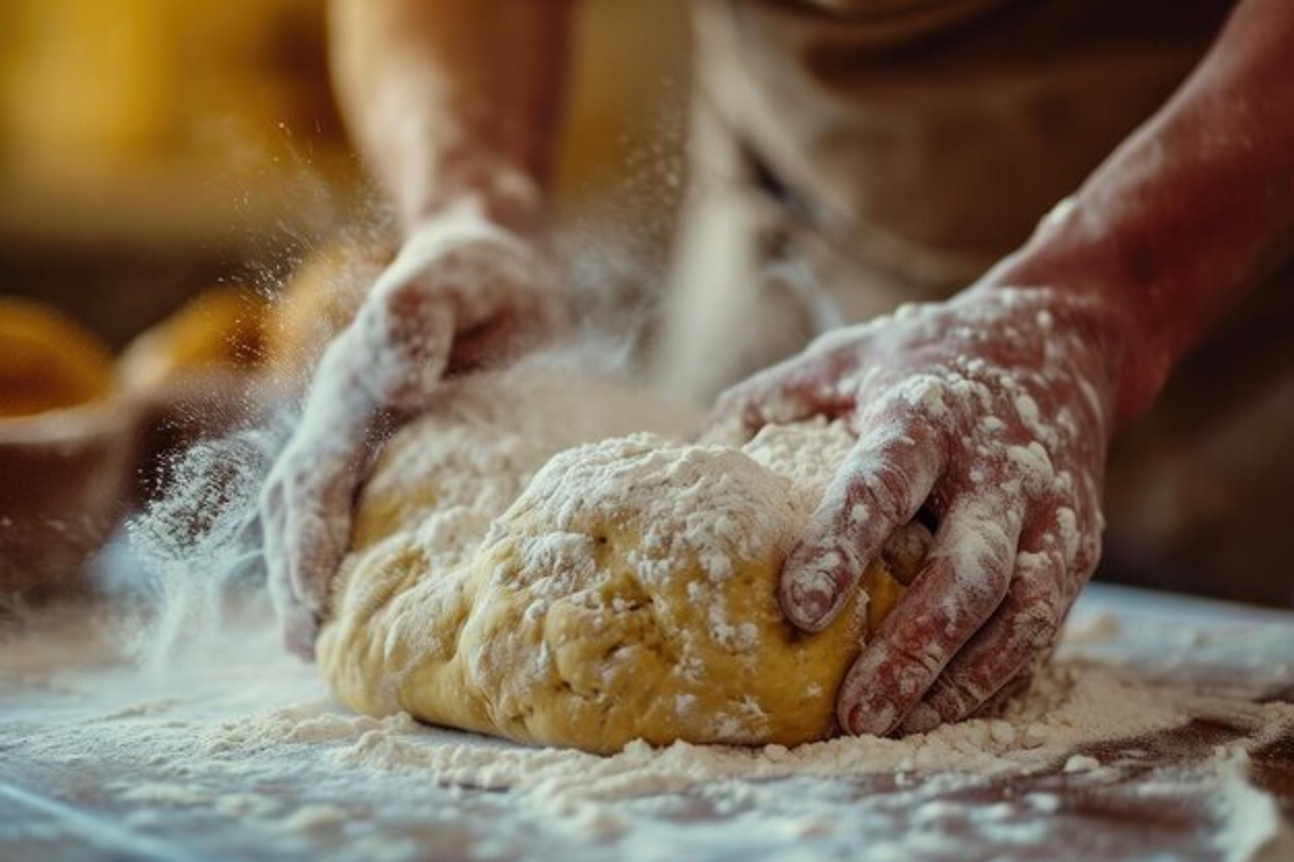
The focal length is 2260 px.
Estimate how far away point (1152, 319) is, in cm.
101.6
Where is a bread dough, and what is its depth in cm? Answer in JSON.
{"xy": [588, 575], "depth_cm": 86.2}
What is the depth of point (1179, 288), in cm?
102.3
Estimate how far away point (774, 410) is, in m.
0.970
